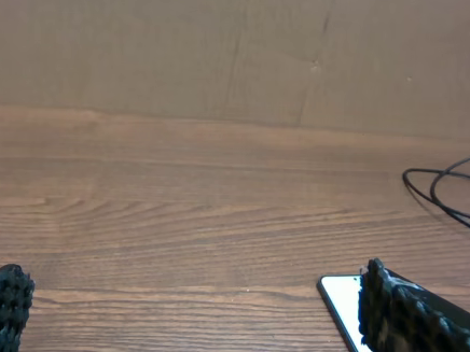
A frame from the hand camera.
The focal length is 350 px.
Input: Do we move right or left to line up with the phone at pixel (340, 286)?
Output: Right.
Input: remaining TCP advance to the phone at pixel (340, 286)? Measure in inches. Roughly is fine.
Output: 7 inches.
